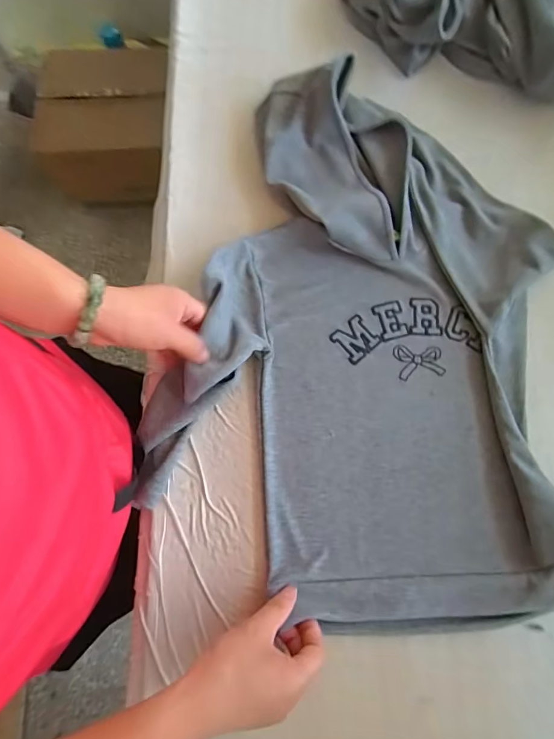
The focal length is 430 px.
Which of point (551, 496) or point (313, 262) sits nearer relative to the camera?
point (551, 496)

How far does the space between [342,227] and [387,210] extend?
55mm

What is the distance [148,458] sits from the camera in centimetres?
46.6

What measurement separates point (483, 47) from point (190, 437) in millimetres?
605

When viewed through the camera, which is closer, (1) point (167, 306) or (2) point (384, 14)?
(1) point (167, 306)

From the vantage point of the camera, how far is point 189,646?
41.9cm

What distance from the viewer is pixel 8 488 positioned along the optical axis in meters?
0.281

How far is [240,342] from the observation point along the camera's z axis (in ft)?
1.505

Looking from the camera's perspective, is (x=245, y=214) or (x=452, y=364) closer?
(x=452, y=364)

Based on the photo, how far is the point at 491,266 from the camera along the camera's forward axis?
49.0 cm

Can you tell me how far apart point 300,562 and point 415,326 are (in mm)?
288

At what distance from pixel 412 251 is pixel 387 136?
0.148 m

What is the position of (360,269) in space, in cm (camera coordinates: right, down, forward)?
(10.1, -11.9, 51.1)

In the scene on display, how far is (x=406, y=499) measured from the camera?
0.445m

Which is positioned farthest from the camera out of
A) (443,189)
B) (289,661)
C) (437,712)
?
(443,189)

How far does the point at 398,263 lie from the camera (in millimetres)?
500

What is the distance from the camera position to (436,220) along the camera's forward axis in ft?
1.685

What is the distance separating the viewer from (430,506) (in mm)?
441

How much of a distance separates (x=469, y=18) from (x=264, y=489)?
24.70 inches

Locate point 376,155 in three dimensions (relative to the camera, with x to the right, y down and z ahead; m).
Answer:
(0.125, -0.263, 0.529)

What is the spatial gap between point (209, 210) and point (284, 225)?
10.9 cm

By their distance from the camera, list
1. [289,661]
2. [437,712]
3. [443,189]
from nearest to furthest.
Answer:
[289,661]
[437,712]
[443,189]

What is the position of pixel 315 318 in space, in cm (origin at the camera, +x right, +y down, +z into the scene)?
(4.6, -5.9, 49.8)
